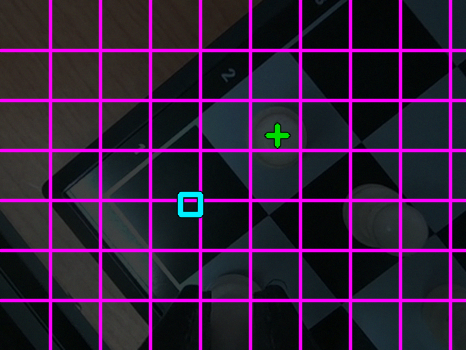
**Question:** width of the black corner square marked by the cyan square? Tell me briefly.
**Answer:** 3.1 cm or so.

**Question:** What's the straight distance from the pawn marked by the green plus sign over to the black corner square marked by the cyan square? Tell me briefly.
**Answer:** Best guess: 4.1 cm.

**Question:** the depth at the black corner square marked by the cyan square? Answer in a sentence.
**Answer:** It's about 12.5 cm away.

